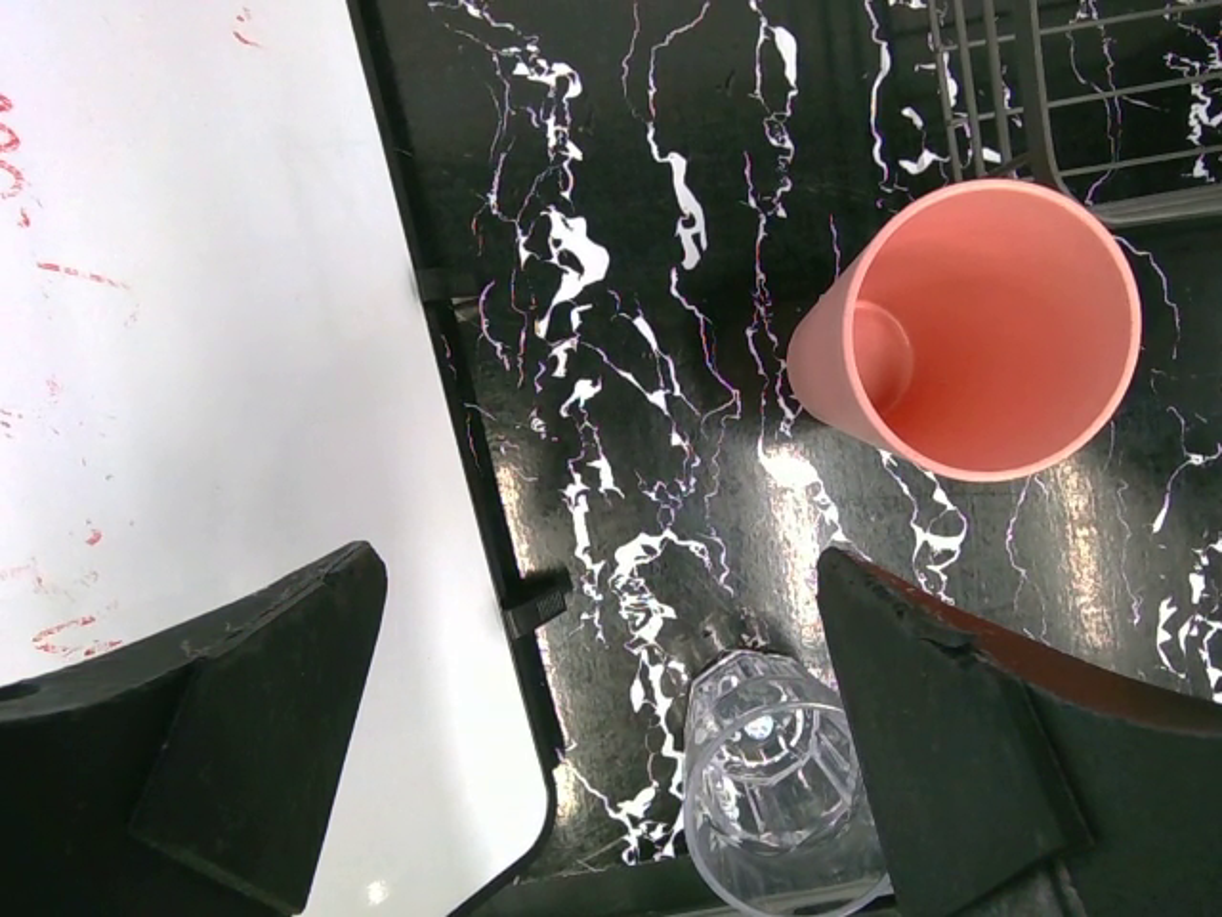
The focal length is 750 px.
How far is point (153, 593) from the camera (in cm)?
22.5
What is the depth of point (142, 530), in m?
0.225
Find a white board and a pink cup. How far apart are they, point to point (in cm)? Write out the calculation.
White board: pixel (193, 344), depth: about 24.3 cm
Pink cup: pixel (974, 325), depth: about 28.9 cm
Gap in the image plane: about 28.0 cm
Depth gap = 28.9 - 24.3 = 4.6 cm
Straight-line distance = sqrt(gap in the image plane^2 + depth gap^2) = sqrt(28.0^2 + 4.6^2) = 28.4 cm
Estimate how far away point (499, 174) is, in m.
0.336
